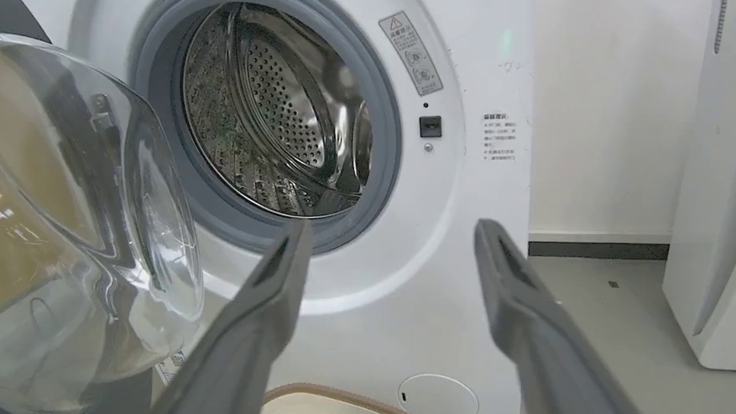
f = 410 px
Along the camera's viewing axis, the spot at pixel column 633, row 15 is 73 centimeters out.
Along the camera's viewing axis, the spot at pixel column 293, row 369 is 62 centimeters out.
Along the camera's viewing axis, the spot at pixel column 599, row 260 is 94 centimeters out.
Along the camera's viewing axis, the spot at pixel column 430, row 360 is 54 centimeters out.
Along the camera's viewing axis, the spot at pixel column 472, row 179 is 41 centimeters out.
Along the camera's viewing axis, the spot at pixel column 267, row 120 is 89 centimeters out.
